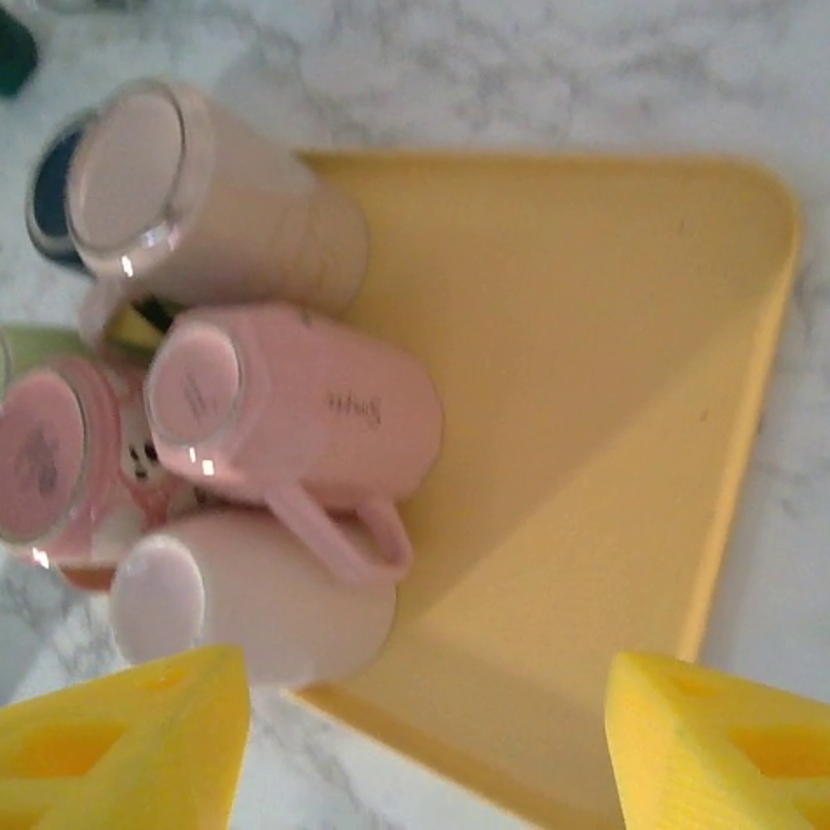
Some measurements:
Question: Please report the offset of the pale pink mug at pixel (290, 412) from the fingertips as a signed x, y, z triple in cm along the camera axes x forward, y right, z down.
Answer: (14.0, -4.6, -3.8)

